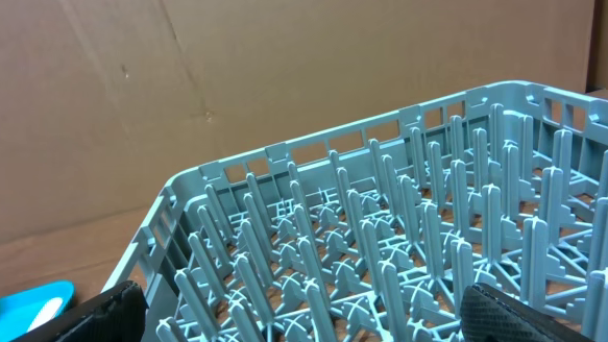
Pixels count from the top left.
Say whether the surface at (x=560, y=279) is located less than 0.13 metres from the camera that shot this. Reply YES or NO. NO
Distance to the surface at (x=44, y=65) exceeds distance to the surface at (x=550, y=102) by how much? 0.140 metres
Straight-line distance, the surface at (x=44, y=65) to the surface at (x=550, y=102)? 0.728 metres
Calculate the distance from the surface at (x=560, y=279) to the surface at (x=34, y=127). 0.760 metres
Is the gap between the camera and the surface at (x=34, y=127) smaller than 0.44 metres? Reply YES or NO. NO
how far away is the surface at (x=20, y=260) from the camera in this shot 0.587 metres
